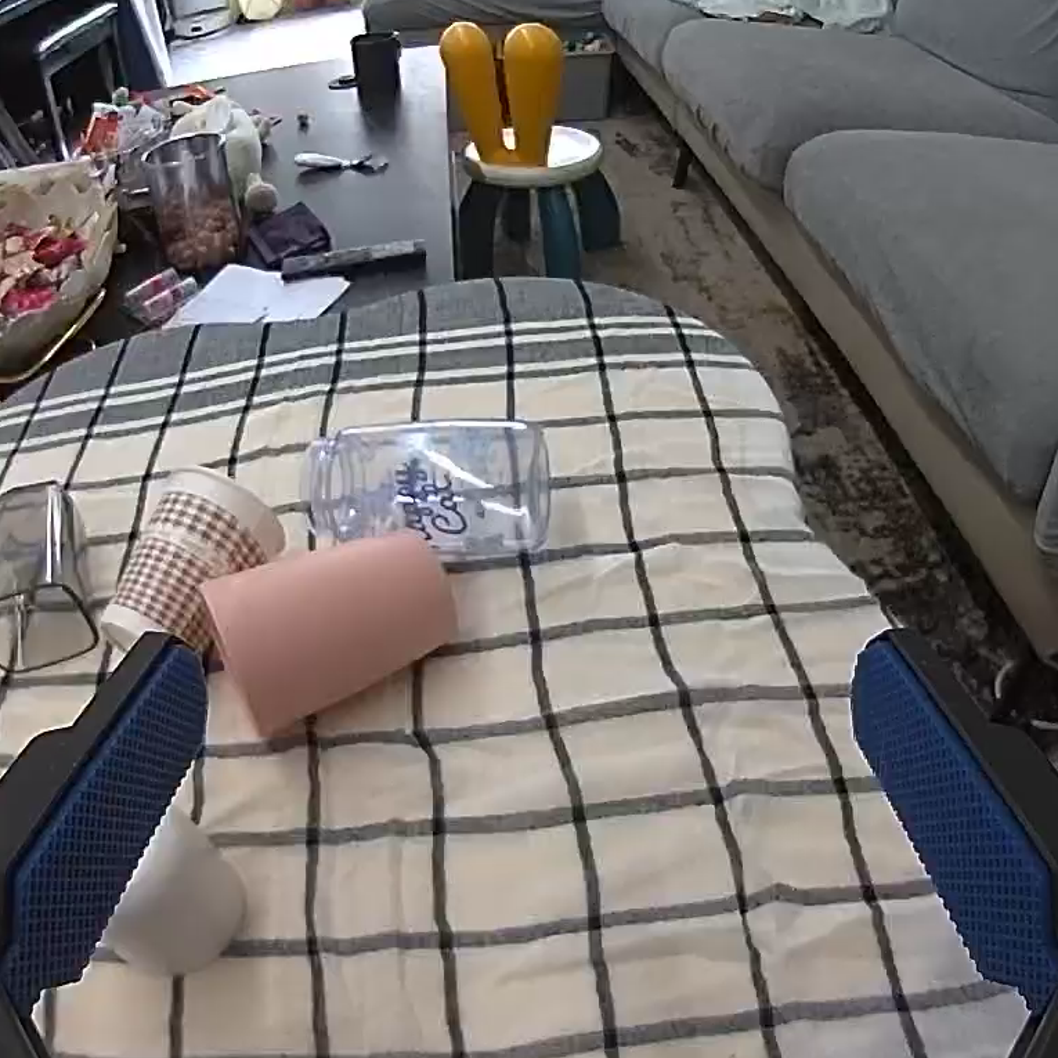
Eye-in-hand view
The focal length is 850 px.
What's the minimum gripper opening that fits around the pink cup located at column 311, row 629?
A. 7 centimeters
B. 3 centimeters
Answer: A.
Distance between the patterned paper cup located at column 205, row 530 and the pink cup located at column 311, row 629 please
A. 9 centimeters
B. 19 centimeters
Answer: A.
